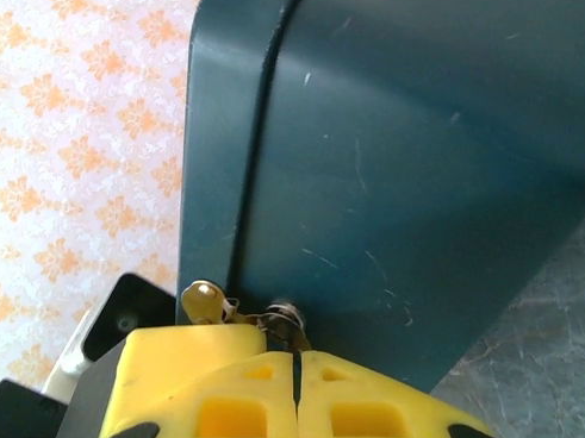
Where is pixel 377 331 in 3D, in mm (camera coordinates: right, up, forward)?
(22, -30, 124)

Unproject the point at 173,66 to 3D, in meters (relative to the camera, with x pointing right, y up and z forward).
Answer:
(-0.178, 0.229, 0.689)

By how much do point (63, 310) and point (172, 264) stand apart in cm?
15.1

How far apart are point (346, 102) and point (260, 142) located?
0.065ft

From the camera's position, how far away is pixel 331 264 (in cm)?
11.2

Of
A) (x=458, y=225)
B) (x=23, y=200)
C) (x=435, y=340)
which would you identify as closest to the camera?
(x=458, y=225)

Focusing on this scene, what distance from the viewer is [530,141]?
7.2 cm

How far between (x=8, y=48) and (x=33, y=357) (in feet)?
1.347

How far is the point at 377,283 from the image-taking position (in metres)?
0.113

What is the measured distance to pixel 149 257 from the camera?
67.1 centimetres

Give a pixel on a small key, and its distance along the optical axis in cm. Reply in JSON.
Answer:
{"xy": [288, 324], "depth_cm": 12.2}

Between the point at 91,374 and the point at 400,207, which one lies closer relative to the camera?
the point at 400,207

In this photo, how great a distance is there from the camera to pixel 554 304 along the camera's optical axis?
17.3 cm

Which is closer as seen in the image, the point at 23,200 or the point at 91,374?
the point at 91,374

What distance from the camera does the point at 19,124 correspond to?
617 mm

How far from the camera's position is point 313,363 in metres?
0.085

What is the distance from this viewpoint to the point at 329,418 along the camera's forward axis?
2.67 inches

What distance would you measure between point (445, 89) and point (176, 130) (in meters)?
0.654
